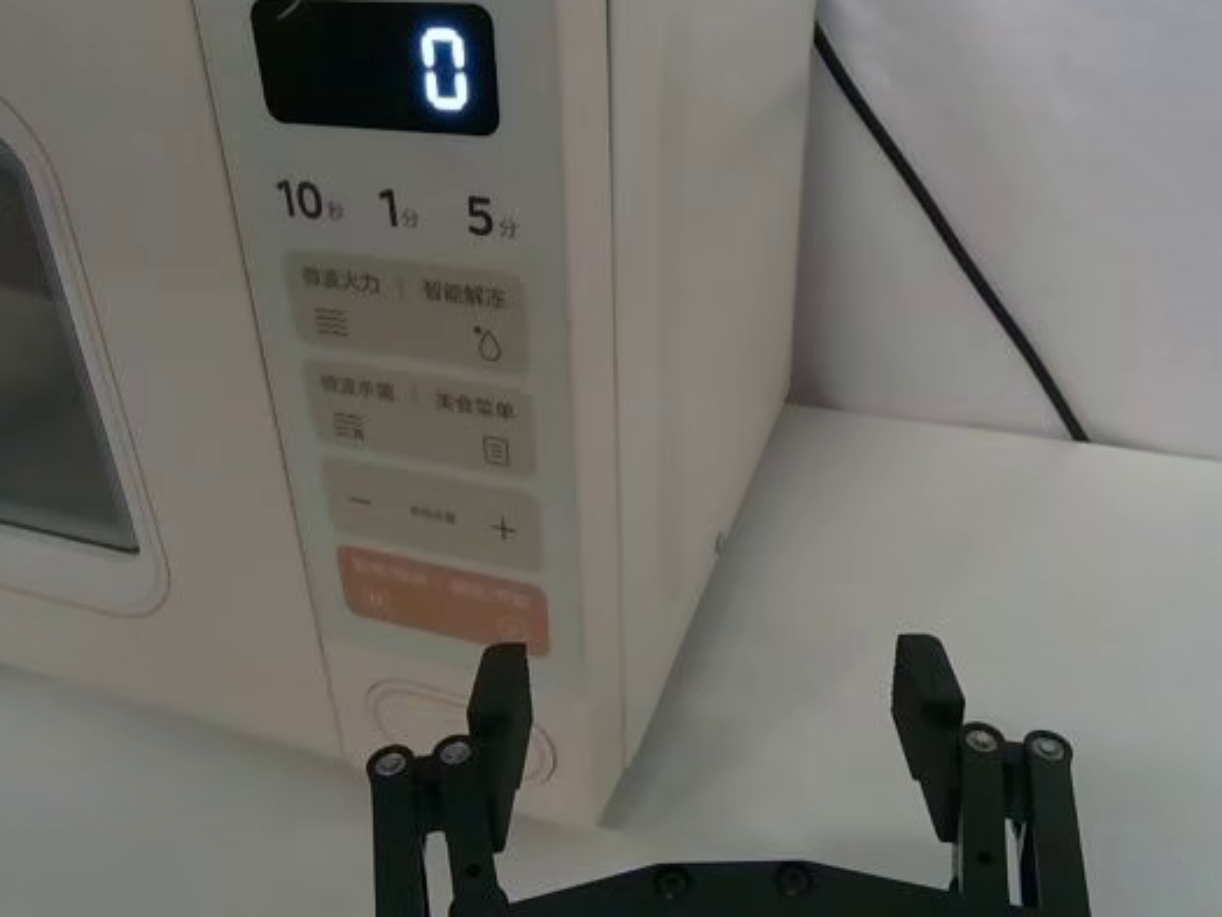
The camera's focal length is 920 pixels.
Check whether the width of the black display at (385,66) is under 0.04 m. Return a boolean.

true

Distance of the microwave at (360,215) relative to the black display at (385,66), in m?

0.032

